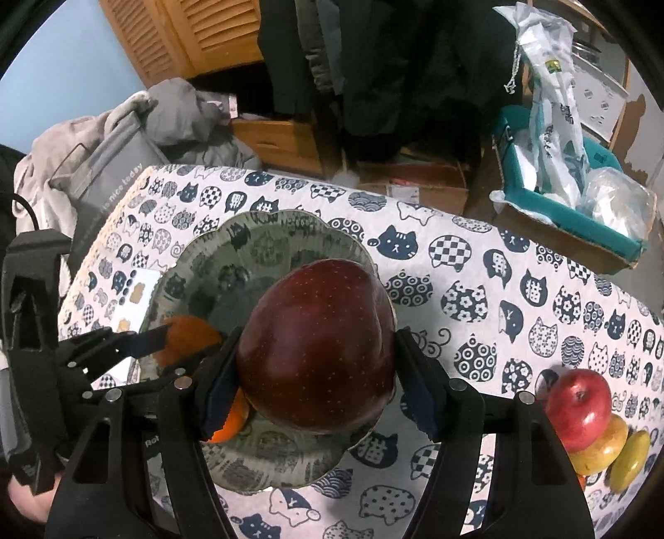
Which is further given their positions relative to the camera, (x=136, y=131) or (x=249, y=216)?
(x=136, y=131)

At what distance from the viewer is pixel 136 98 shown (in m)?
0.42

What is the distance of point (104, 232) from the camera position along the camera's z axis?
35.3cm

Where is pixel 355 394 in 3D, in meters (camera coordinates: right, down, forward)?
(0.012, 0.045, 0.083)

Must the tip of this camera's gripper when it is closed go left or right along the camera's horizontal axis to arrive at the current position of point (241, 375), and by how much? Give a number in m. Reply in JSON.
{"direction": "left", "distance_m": 0.033}

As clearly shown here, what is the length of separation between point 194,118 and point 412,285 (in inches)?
27.64

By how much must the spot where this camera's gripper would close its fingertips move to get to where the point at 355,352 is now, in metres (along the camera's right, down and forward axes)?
(0.011, -0.008, -0.045)

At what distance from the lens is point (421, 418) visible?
74mm

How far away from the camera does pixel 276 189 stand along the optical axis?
29.4 centimetres

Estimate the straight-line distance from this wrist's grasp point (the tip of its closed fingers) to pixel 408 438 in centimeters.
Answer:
11.1

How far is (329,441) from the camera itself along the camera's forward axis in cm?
17.1

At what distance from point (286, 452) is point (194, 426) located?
160 mm

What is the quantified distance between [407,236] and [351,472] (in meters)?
0.22

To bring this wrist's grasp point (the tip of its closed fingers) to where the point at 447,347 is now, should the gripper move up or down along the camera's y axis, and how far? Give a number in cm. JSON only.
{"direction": "down", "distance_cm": 2.5}

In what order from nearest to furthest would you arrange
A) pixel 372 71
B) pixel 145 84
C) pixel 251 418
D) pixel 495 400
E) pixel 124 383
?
1. pixel 495 400
2. pixel 251 418
3. pixel 124 383
4. pixel 372 71
5. pixel 145 84

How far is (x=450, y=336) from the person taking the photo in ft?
0.58

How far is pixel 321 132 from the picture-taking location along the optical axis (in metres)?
0.66

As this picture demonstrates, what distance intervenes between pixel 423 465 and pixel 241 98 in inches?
40.56

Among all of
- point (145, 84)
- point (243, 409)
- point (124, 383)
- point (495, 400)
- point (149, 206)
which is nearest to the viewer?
point (495, 400)

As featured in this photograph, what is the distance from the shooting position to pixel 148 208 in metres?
0.35

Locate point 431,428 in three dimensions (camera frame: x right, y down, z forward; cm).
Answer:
(3.6, 5.2, 6.5)

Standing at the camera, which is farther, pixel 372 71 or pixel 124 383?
pixel 372 71

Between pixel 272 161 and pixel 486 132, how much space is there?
67.3 centimetres

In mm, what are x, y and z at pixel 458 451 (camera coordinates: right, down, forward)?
(36, 48, 47)

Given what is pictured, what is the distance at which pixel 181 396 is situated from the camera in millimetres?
67

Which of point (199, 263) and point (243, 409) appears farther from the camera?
point (199, 263)

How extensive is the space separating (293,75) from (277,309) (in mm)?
502
